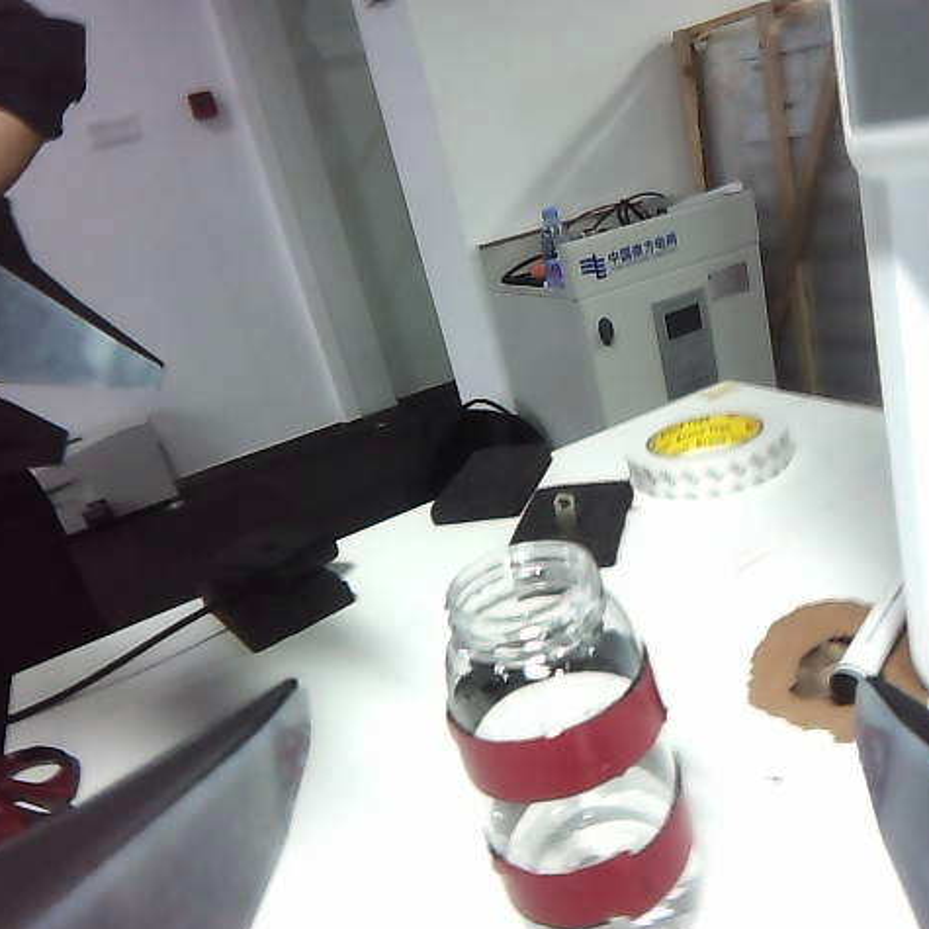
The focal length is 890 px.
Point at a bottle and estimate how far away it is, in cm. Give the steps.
Location: (554, 699)
Opposite edges: (473, 781), (663, 719)
Size in the image = √((663 - 473)² + (781 - 719)²) = 200 px
True size ≈ 5.8 cm
Distance = focal length × true size / size in the image = 890 × 5.8 / 200 = 25.8 cm
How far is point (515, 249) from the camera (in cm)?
210.9
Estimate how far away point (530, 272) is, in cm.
198.4
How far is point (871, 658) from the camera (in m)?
0.38
